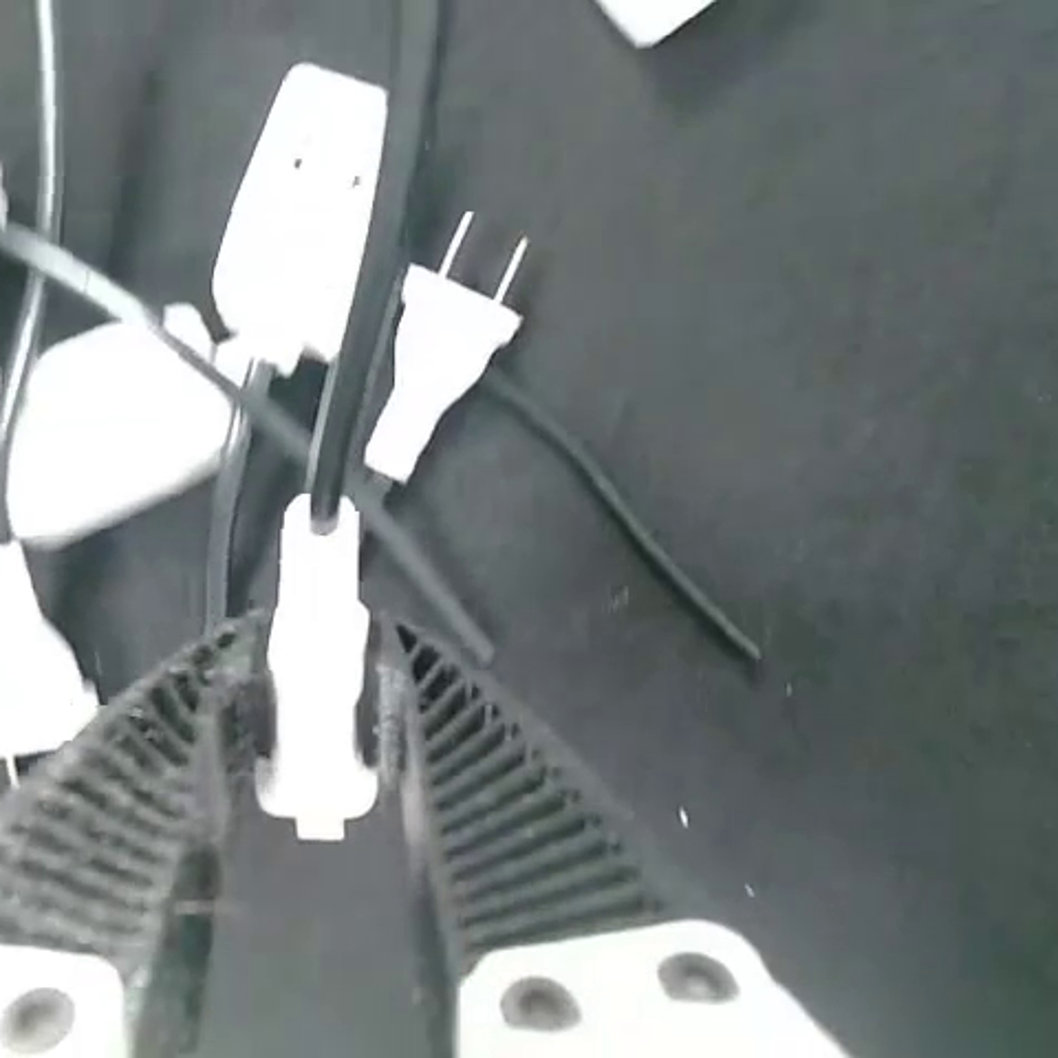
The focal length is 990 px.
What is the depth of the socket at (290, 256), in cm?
18.5
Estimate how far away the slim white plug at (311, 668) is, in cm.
12.2
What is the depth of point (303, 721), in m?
0.13
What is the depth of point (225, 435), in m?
0.19
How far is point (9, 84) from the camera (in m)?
0.20
